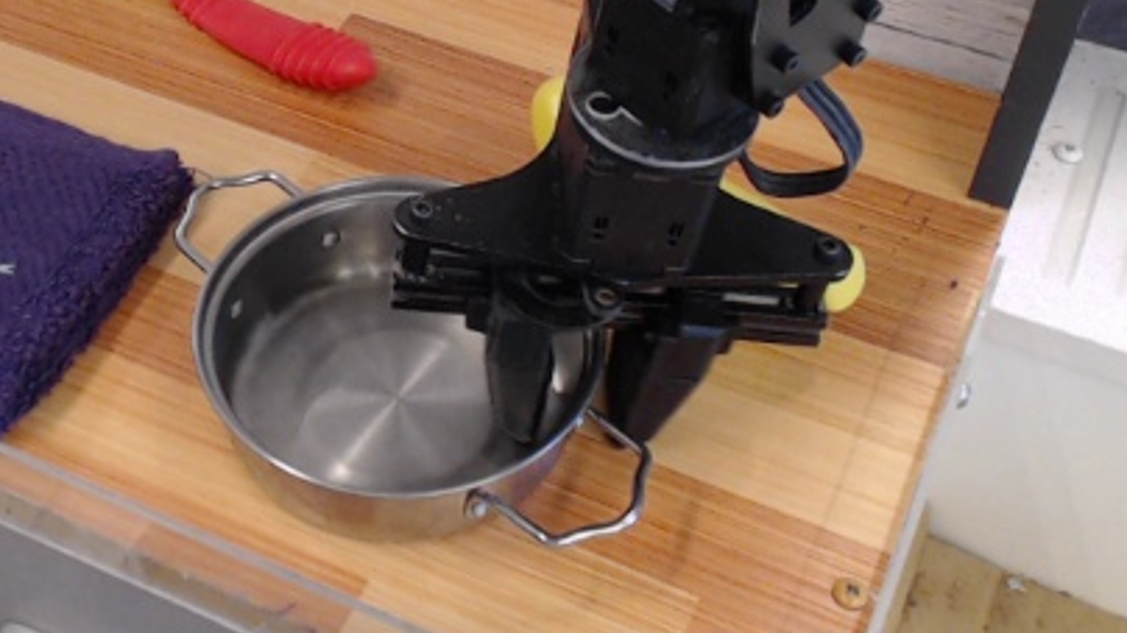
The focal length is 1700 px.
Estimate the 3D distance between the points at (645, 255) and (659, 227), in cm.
1.0
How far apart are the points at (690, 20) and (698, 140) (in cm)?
3.2
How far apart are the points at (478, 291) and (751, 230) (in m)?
0.06
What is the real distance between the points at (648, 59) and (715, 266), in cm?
6.7
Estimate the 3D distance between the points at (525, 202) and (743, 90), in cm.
7.0
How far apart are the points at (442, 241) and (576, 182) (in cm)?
3.4
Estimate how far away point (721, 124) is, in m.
0.34
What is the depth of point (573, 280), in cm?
39.7
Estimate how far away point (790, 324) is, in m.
0.40
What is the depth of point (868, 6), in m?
0.34
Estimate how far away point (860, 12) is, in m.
0.33
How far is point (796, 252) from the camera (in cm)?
38.4
